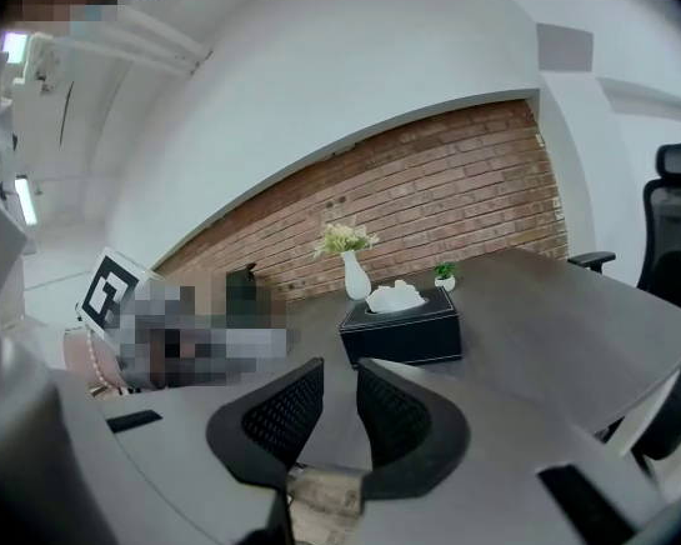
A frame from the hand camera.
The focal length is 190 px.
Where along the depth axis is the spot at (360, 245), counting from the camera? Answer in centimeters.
71.7 cm
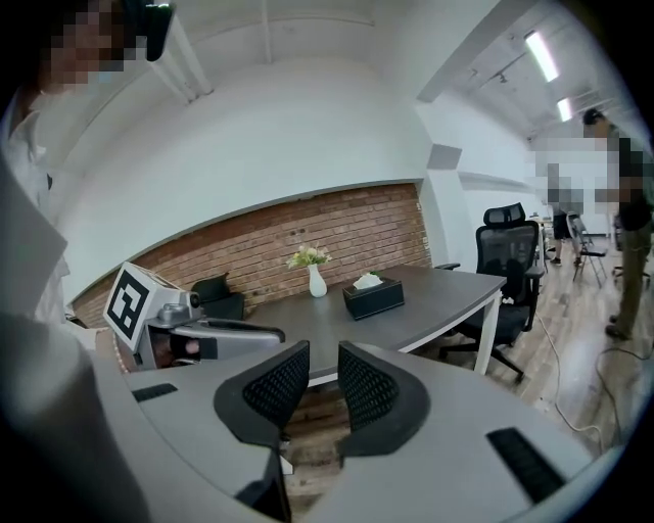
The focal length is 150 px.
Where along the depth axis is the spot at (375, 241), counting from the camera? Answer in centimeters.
117.6 cm
